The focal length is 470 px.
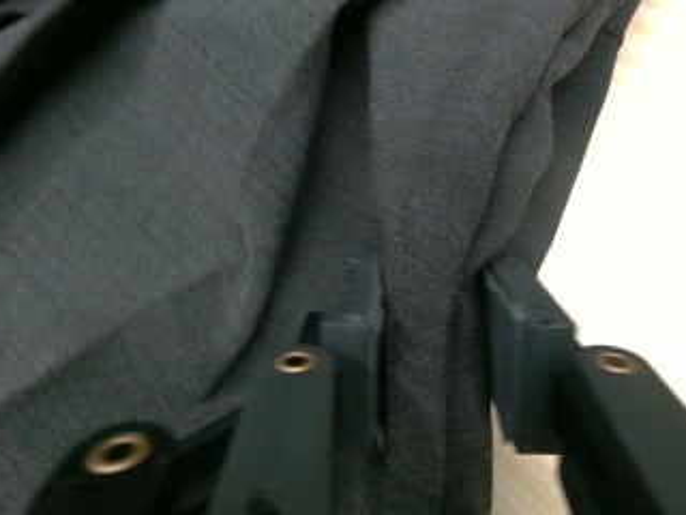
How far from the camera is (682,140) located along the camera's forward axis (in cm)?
13.3

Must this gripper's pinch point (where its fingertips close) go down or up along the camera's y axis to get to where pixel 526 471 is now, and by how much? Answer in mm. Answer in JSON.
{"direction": "down", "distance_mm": 38}

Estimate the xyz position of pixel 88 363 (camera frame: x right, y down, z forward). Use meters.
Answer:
(-0.050, 0.021, 0.097)

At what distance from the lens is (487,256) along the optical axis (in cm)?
9.5

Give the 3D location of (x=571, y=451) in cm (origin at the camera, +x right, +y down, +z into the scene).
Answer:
(3.2, 2.7, 6.2)

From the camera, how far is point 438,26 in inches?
4.36

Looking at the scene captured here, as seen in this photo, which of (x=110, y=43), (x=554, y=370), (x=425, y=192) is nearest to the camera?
(x=554, y=370)

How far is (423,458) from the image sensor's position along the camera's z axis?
8.3cm

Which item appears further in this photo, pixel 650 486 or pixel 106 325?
pixel 106 325

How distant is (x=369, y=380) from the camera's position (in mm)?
74

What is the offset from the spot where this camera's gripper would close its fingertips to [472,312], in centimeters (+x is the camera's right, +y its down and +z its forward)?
(0.7, 0.4, -2.1)

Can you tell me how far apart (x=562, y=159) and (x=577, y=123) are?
0.045 ft

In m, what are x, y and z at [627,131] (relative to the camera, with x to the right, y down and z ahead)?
(0.089, -0.039, 0.138)

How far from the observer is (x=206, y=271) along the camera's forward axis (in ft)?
0.330

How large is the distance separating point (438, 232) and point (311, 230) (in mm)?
32

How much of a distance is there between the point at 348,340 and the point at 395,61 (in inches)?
2.83

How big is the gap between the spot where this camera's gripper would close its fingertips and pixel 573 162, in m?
0.060

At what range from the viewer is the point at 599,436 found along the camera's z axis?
54mm

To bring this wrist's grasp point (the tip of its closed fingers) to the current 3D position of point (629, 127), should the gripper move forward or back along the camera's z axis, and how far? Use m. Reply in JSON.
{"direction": "forward", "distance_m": 0.027}

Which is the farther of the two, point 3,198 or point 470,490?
point 3,198

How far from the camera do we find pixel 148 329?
0.098 metres

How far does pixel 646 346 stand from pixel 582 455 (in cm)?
7.4

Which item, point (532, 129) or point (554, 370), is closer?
point (554, 370)

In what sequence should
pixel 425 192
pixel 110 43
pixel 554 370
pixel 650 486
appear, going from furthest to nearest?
pixel 110 43 > pixel 425 192 > pixel 554 370 > pixel 650 486

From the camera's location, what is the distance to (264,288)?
0.100 metres

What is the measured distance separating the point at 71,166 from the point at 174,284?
41mm

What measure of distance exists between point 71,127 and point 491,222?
10.2cm
